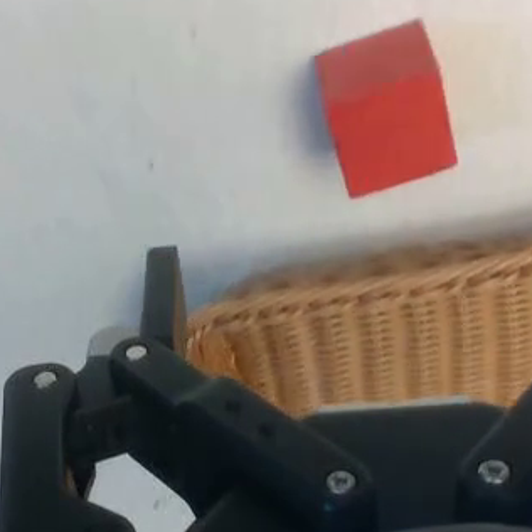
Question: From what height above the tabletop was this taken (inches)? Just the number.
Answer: 17.5

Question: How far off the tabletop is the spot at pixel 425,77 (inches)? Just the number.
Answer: 1.9

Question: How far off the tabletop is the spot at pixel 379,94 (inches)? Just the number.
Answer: 1.9

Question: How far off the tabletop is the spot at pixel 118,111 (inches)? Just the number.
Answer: 0.0

